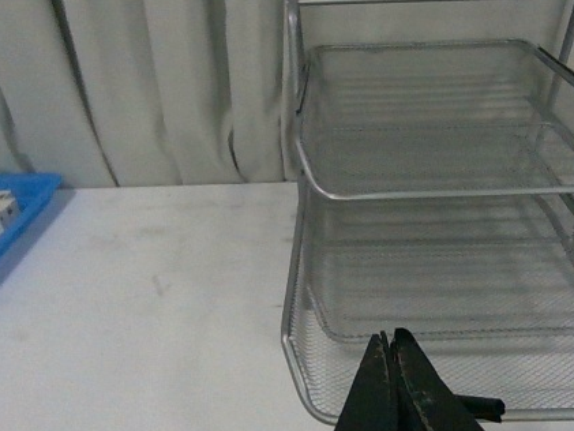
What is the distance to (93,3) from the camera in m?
0.649

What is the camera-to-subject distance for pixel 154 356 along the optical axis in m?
0.505

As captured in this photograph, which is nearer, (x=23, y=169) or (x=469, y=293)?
(x=469, y=293)

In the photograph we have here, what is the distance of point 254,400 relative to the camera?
17.72 inches

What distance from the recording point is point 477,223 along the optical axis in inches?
25.07

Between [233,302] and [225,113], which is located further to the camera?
[225,113]

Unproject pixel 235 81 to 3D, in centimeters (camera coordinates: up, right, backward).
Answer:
(16.6, -6.3, -67.9)

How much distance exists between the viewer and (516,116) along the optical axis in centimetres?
73.6

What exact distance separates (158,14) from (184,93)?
98 millimetres

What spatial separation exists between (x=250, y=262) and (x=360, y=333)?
16.9 cm

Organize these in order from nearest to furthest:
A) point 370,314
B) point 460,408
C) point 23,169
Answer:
point 460,408
point 370,314
point 23,169

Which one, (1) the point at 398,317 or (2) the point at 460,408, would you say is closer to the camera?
(2) the point at 460,408

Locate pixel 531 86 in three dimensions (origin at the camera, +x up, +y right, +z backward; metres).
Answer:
(0.171, 0.324, -0.701)

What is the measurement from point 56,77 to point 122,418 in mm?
453

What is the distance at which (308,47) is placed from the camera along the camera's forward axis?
27.55 inches

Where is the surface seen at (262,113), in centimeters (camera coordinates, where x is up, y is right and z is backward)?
(13.0, -3.0, -70.1)

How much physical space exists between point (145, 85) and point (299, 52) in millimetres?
267

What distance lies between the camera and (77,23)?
2.156ft

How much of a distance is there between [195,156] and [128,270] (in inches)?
7.97

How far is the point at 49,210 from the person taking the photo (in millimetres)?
759

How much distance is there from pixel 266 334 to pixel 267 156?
0.998 feet

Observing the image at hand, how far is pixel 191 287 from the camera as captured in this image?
58.8 cm

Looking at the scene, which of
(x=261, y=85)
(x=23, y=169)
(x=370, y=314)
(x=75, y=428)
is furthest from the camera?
(x=23, y=169)
